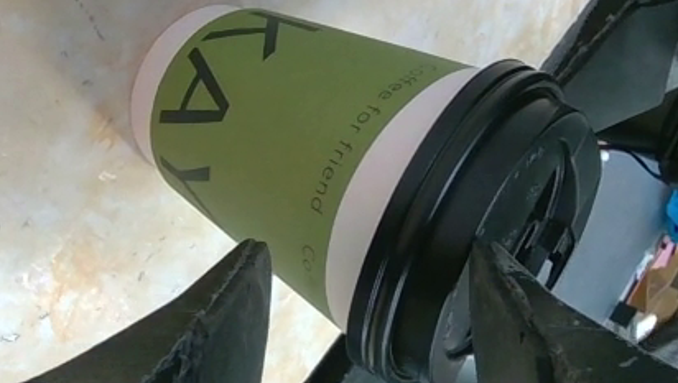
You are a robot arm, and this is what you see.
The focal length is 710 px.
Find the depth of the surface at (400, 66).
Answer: 16.9 centimeters
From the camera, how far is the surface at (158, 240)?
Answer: 25.5 centimeters
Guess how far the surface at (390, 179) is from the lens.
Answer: 14.6 centimeters
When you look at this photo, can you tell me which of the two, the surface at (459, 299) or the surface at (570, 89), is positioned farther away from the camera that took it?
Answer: The surface at (570, 89)
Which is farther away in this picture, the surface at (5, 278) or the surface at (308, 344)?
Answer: The surface at (308, 344)
